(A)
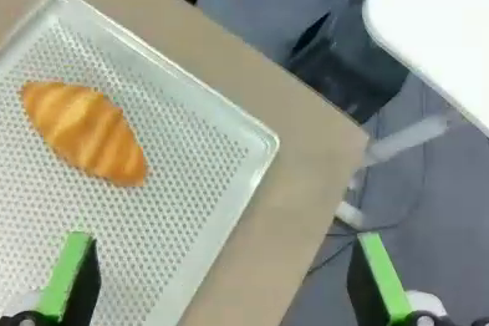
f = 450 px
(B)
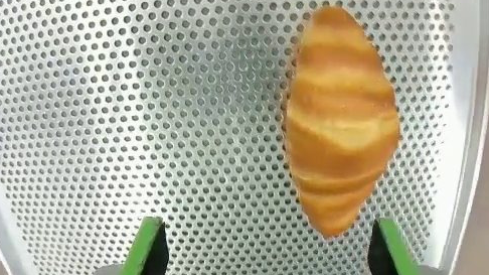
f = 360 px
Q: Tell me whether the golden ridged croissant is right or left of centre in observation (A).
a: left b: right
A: a
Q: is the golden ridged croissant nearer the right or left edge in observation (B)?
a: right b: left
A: a
